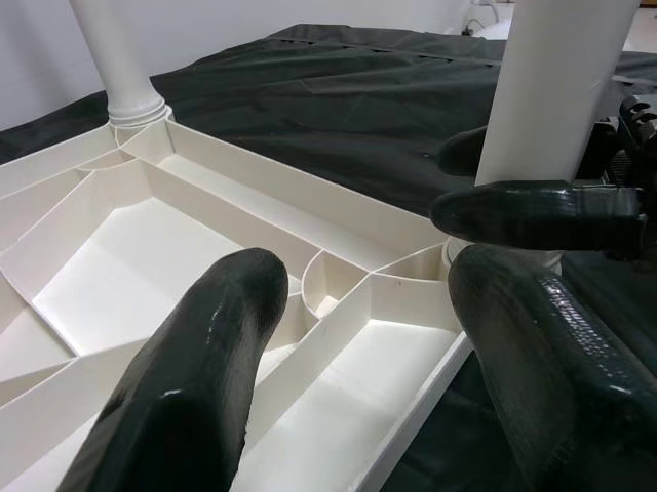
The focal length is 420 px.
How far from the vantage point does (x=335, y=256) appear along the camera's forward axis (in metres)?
0.242

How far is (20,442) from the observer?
0.173 meters

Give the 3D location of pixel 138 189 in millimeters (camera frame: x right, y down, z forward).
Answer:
(-170, -53, 358)

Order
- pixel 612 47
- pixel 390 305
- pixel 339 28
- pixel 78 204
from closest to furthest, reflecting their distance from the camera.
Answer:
1. pixel 612 47
2. pixel 390 305
3. pixel 78 204
4. pixel 339 28

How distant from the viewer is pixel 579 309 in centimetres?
6.6

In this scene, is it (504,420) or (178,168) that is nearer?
(504,420)

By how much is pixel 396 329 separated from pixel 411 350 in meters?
0.015

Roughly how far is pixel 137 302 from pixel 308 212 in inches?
5.43

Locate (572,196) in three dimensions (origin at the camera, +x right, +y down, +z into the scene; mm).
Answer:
(92, -21, 156)

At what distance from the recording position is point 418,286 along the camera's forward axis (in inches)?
8.58

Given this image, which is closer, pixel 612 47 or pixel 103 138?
pixel 612 47

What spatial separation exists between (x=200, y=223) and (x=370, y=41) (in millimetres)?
621

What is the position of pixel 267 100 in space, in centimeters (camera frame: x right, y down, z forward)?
(-9.0, -20.6, 56.7)

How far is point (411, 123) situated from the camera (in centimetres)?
46.8

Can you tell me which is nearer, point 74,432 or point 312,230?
point 74,432

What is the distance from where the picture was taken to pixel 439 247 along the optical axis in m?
0.227

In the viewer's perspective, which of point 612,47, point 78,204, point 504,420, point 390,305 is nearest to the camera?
point 504,420

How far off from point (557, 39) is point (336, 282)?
0.161 meters

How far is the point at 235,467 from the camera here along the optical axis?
0.069 meters

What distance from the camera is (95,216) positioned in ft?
1.075

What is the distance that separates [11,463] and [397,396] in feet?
0.557

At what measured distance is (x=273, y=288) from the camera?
0.093 m

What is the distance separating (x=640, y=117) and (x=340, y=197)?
177 mm
